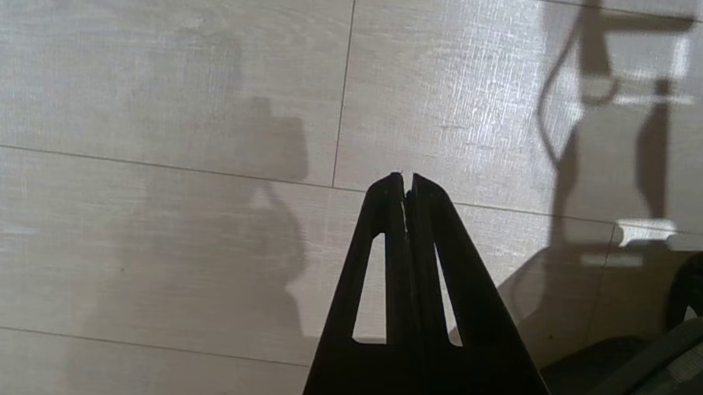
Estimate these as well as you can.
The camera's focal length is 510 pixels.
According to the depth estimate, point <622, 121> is 48.4 centimetres from the camera.
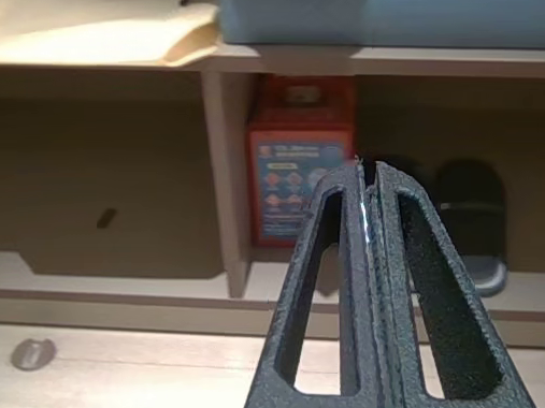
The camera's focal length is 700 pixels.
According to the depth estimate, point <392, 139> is 118.9 centimetres from the camera.
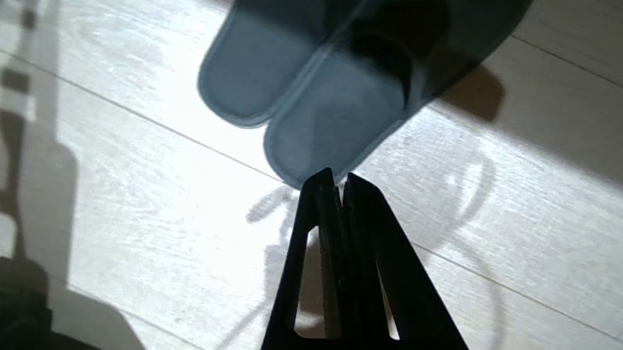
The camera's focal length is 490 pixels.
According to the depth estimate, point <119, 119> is 46.3 centimetres from the camera.
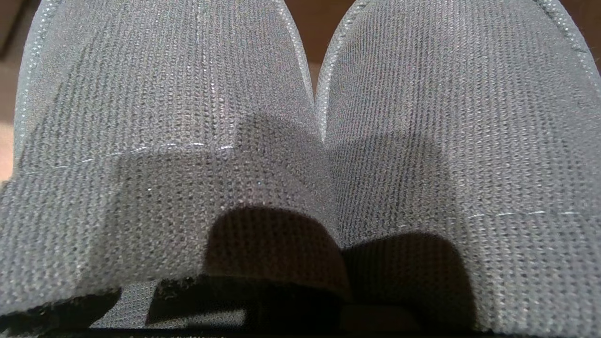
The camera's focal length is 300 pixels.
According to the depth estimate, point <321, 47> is 66.3 centimetres from the camera.
